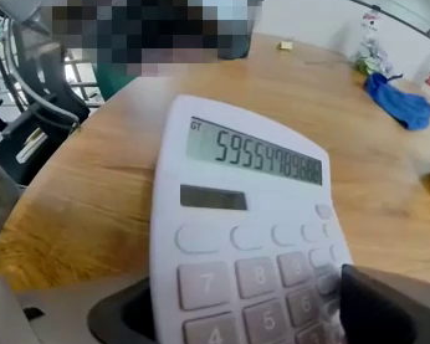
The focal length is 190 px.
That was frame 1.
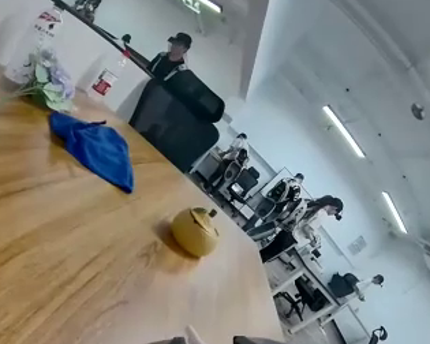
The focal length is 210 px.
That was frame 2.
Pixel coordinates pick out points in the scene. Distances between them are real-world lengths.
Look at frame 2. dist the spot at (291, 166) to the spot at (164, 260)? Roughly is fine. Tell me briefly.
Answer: Roughly 4822mm in a straight line.
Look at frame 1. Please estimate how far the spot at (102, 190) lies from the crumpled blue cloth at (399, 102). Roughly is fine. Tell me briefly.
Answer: Best guess: 527mm.
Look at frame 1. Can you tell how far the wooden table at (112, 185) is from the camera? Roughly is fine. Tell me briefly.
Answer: Maybe 161mm.
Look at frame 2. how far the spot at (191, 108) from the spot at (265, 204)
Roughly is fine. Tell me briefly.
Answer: Around 2992mm.
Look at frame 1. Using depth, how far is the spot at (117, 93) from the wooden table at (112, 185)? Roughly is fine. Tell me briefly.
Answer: 180mm
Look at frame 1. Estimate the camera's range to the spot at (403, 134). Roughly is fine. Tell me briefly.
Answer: The depth is 211mm.
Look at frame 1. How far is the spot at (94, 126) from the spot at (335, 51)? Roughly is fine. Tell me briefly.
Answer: 796mm
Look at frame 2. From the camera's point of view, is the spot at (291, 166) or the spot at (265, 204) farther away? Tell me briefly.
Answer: The spot at (291, 166) is the more distant one.
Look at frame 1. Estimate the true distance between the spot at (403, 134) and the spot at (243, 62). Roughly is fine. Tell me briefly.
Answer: Straight line: 339mm.
